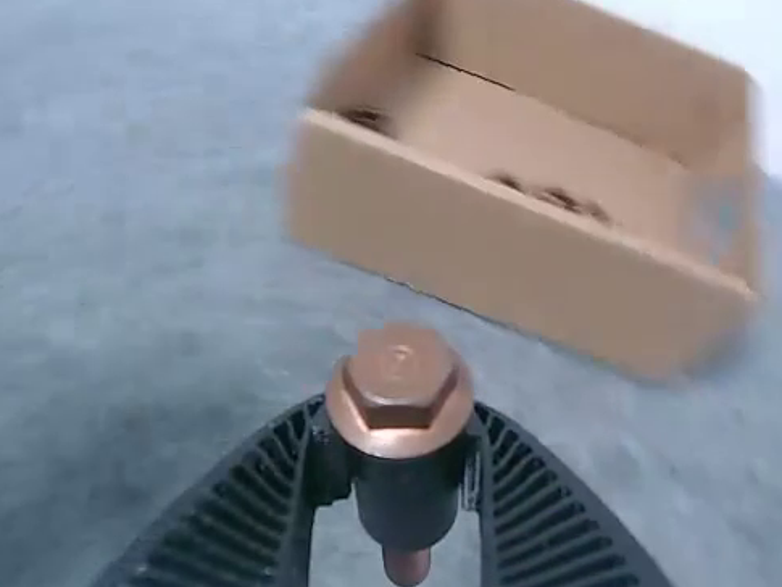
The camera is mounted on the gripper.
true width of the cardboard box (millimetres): 199
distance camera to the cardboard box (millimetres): 441
